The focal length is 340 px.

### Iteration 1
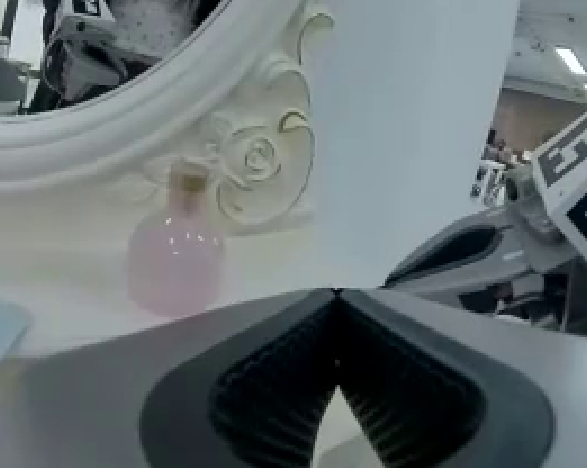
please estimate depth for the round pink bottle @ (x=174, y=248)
About 25.5 centimeters.
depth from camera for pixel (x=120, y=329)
About 23.7 centimeters.
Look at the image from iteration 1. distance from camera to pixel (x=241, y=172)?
About 33.3 centimeters.

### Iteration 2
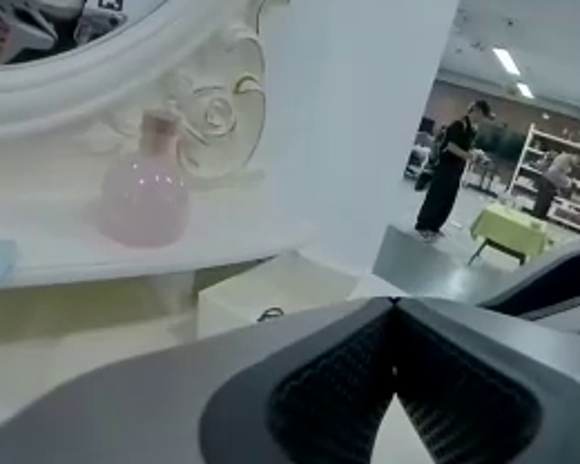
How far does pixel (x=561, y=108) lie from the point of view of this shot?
About 334.4 centimeters.
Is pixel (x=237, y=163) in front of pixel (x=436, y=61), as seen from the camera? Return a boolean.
True
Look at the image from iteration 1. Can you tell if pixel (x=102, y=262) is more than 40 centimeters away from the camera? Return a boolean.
False
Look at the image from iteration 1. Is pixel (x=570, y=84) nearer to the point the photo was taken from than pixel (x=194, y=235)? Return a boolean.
False
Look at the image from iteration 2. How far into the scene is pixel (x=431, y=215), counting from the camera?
About 338.7 centimeters.
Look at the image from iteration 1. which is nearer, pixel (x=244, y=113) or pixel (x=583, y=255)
Pixel (x=583, y=255).
